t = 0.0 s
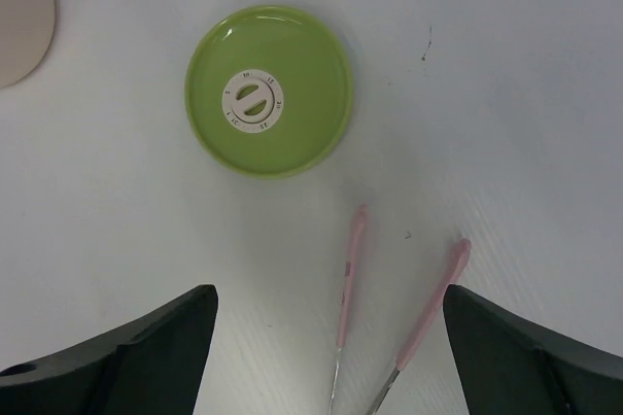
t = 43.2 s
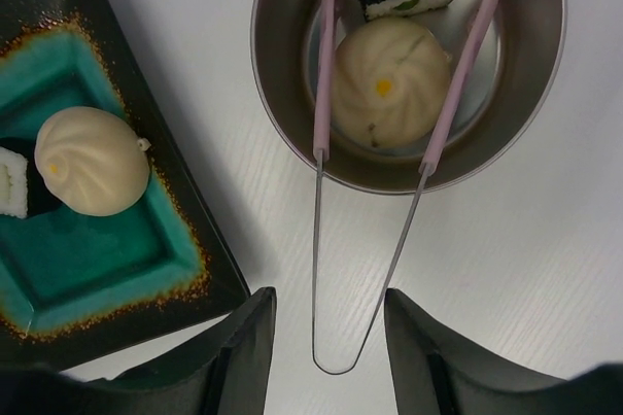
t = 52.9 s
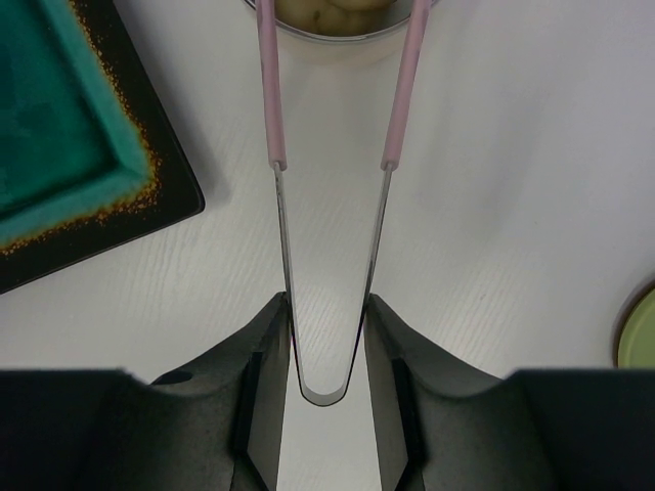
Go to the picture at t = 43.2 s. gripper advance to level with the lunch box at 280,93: 8.1 centimetres
